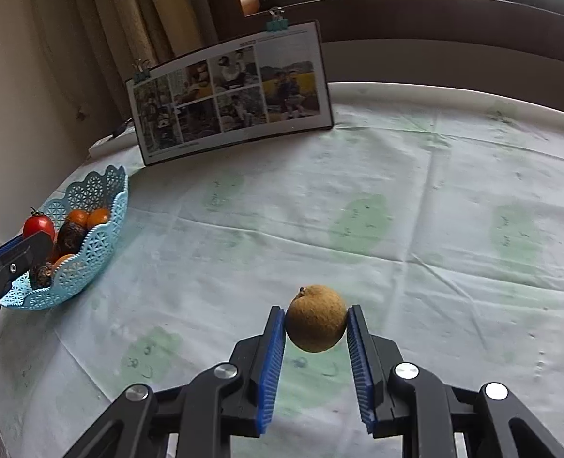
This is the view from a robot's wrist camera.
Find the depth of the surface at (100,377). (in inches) Around 6.9 inches
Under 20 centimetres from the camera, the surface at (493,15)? No
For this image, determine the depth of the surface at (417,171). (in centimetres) Around 24.9 centimetres
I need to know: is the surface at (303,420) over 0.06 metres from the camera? Yes
